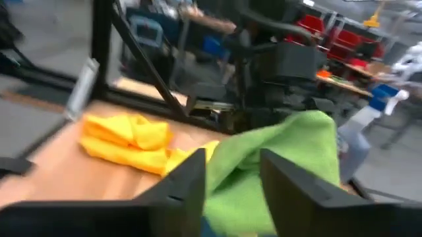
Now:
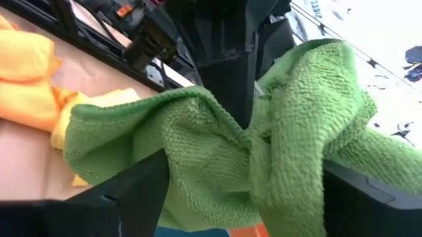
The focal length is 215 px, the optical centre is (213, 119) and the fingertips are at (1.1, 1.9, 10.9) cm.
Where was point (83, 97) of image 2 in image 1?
[181, 152]
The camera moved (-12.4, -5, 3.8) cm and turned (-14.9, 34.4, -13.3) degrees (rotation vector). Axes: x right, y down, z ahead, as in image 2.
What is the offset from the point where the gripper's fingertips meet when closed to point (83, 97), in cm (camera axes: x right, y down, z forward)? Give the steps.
Match in image 1: (181, 152)
Lens distortion: small
Corrected for the turn = (181, 152) rotated by (14.9, -34.4, 13.3) degrees = (12, 65)
Disparity in x = 12 − 83 = -71 px
Pixels from centre = 12 − 213 = -201 px
Depth = (focal length × move right − pixels from centre × move ahead) ÷ disparity = (215 × (-12.4) − (-201) × 3.8) ÷ (-71) = (-2666 − (-763.8)) ÷ (-71) = -1902.2 ÷ (-71) = 26.8 cm
Right of the camera ≈ -16.4 cm
Down from the camera ≈ -2.9 cm
Offset = (right, down, depth) − fingertips = (-16.4, -2.9, 26.8) − (1.1, 1.9, 10.9) = (-17.5, -4.8, 15.9) cm
Is that point where the fingertips would close? no
